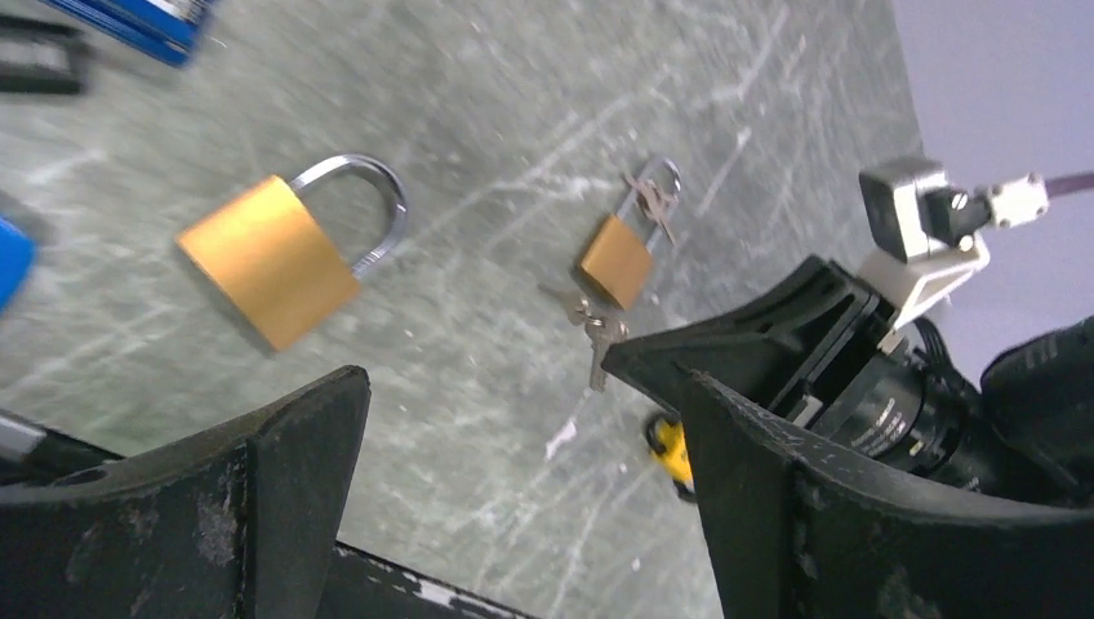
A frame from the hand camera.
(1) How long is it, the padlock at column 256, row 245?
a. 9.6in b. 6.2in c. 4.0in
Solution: c
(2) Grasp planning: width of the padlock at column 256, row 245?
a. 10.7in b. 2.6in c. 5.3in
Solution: b
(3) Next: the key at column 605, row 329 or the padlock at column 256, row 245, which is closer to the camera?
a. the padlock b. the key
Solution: a
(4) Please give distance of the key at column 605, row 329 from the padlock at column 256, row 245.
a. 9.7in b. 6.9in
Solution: b
